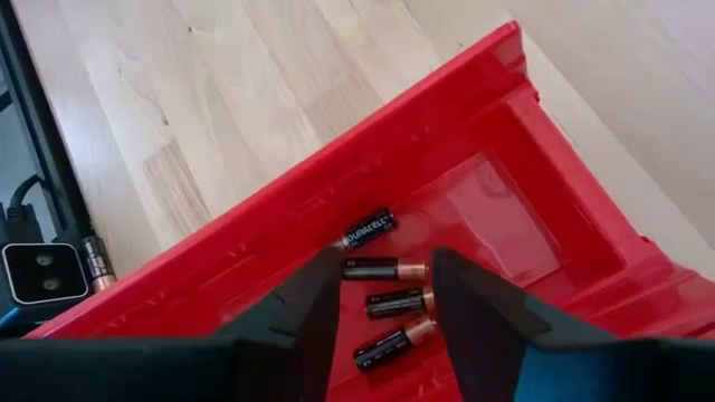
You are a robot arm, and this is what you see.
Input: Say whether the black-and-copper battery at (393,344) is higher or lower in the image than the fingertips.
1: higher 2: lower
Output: 2: lower
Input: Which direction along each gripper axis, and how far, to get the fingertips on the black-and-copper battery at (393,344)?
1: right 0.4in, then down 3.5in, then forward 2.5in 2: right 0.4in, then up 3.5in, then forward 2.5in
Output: 1: right 0.4in, then down 3.5in, then forward 2.5in
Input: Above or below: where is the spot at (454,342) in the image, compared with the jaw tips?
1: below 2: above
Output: 1: below
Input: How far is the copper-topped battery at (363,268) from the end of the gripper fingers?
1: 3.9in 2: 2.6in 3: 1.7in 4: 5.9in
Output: 1: 3.9in
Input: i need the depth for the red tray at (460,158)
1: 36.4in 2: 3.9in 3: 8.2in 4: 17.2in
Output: 3: 8.2in
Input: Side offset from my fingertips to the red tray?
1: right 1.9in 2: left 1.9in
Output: 1: right 1.9in
